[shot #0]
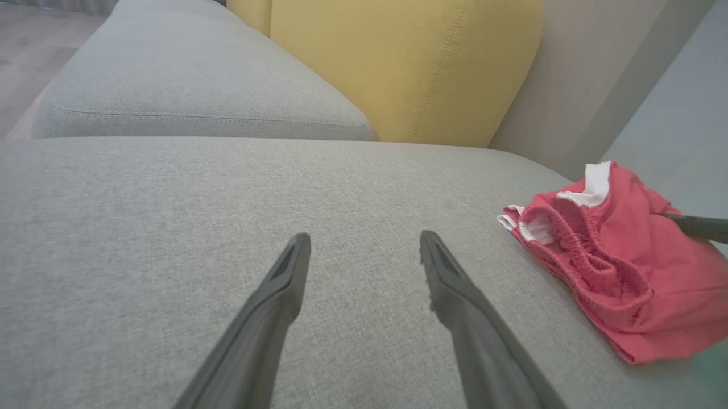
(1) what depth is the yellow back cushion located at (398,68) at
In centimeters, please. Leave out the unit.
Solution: 58.4
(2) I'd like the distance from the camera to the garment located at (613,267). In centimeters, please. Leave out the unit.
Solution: 20.0
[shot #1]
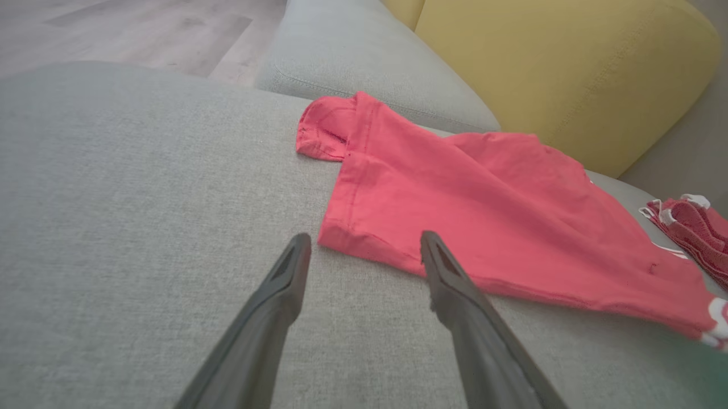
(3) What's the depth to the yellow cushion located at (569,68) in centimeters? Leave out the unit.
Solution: 55.5
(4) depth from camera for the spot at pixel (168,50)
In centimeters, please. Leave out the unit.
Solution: 117.5
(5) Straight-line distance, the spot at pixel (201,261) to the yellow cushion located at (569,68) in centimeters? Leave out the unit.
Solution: 73.4
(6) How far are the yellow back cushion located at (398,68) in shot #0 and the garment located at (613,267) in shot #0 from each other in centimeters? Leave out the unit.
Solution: 53.4
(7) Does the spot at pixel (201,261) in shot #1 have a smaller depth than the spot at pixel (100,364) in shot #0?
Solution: No.
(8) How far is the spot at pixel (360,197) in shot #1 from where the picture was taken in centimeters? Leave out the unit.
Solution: 22.0
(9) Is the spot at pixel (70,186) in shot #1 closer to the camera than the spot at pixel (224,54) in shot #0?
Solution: Yes.
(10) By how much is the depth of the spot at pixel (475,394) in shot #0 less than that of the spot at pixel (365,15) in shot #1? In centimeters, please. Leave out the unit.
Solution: 93.1
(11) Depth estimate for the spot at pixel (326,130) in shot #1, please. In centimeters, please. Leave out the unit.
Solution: 26.9
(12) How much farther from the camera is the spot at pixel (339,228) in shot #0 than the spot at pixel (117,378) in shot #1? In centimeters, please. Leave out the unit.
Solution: 9.2
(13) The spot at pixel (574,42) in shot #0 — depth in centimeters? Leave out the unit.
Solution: 57.9
